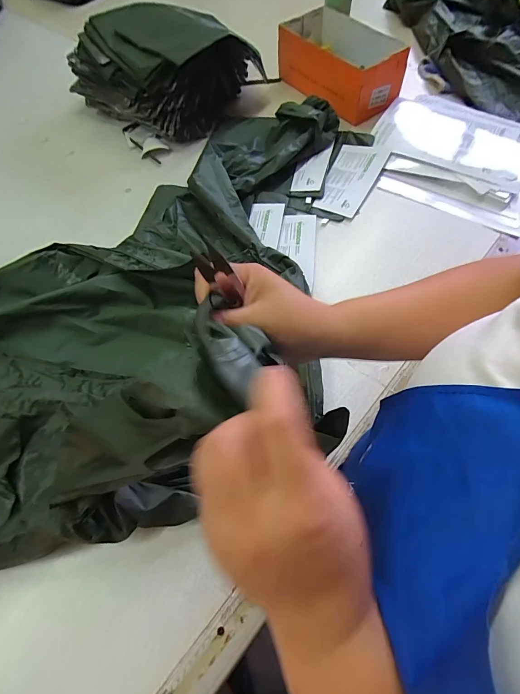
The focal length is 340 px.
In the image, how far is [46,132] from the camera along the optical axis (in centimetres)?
89.0

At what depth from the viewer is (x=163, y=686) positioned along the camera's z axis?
15.00 inches

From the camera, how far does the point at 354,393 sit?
20.42 inches

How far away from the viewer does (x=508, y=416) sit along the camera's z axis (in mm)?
162

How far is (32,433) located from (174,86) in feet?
2.446

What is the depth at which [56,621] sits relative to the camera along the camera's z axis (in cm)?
42.0

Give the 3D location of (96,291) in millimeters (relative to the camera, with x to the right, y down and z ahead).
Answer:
(-272, -92, 571)

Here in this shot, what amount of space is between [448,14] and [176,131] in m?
0.904

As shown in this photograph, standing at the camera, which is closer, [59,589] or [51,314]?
[59,589]

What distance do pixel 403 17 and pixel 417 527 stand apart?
5.190 feet

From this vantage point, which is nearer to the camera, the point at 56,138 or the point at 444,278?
the point at 444,278

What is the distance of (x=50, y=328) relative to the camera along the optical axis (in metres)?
0.573

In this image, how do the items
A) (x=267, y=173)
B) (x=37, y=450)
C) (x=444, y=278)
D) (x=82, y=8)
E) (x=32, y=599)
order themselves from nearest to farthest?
1. (x=444, y=278)
2. (x=32, y=599)
3. (x=37, y=450)
4. (x=267, y=173)
5. (x=82, y=8)

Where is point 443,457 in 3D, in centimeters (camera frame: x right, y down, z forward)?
(9.6, 5.8, 17.8)

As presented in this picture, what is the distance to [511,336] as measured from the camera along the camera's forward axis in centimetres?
18.7

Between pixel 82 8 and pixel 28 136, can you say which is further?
pixel 82 8

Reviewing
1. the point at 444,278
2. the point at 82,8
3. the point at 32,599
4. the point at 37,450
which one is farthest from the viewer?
the point at 82,8

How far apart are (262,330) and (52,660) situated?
1.592 ft

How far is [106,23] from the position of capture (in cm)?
77.4

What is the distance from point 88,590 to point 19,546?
10.1 centimetres

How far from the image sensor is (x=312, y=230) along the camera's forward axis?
673mm

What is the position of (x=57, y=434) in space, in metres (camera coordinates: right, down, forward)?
(-0.297, 0.128, 0.504)

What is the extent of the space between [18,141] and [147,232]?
564mm
